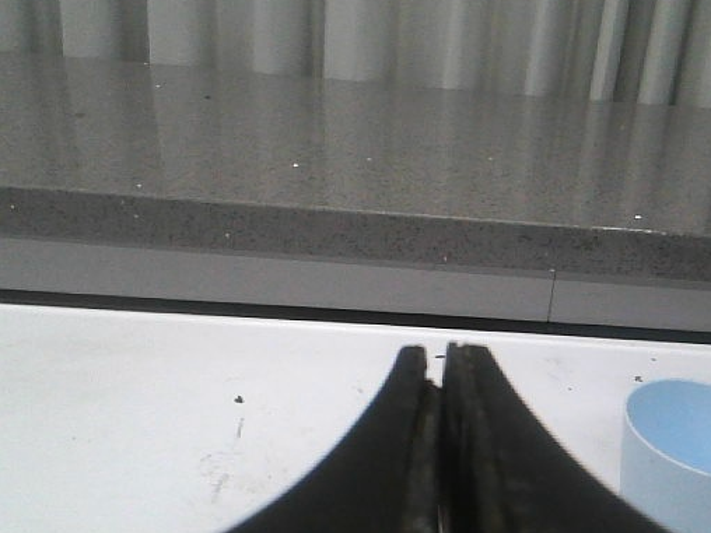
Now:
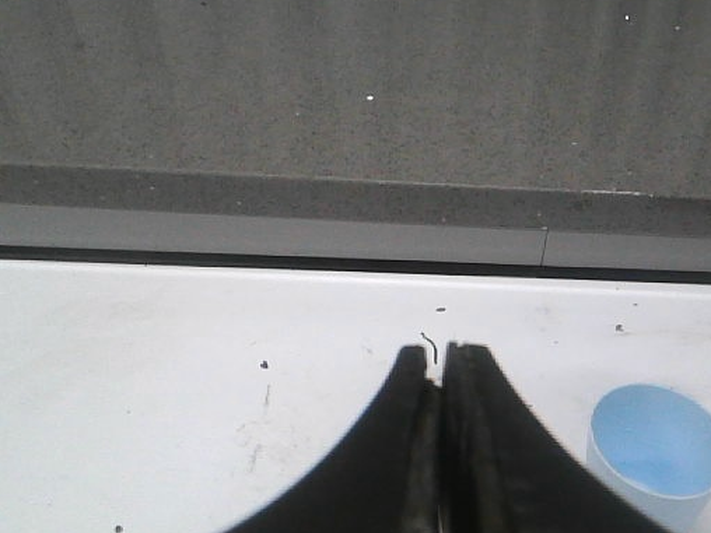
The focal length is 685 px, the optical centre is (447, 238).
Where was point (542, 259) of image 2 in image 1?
[549, 314]
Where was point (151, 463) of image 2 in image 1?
[93, 489]
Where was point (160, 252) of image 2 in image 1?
[133, 297]
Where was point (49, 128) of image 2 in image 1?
[35, 163]
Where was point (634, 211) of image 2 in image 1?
[647, 253]
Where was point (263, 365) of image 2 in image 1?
[238, 400]
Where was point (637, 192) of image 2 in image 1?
[649, 230]
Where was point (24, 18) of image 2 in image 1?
[26, 97]
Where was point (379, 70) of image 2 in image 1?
[379, 143]
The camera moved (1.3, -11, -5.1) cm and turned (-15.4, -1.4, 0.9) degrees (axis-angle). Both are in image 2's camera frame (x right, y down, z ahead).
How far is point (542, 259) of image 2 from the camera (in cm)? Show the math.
Same point in image 1: (549, 314)
Lens distortion: small
With the camera's turn undone = (549, 314) rotated by (15.4, 1.4, -0.9) degrees = (567, 127)
Disparity in y = 127 − 259 = -132 px
Pixels from centre = 127 − 238 = -111 px
Depth = (focal length × move down − pixels from centre × move ahead) / disparity = (685 × (-11) − (-111) × (-5.1)) / (-132) = (-7535 − 566.1) / (-132) = -8101.1 / (-132) = 61.4 cm
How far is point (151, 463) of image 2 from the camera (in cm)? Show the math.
Same point in image 1: (93, 489)
Lens distortion: small
With the camera's turn undone = (93, 489) rotated by (15.4, 1.4, -0.9) degrees = (136, 298)
Disparity in y = 298 − 463 = -165 px
Pixels from centre = 298 − 238 = 60 px
Depth = (focal length × move down − pixels from centre × move ahead) / disparity = (685 × (-11) − 60 × (-5.1)) / (-165) = (-7535 − (-306)) / (-165) = -7229 / (-165) = 43.8 cm
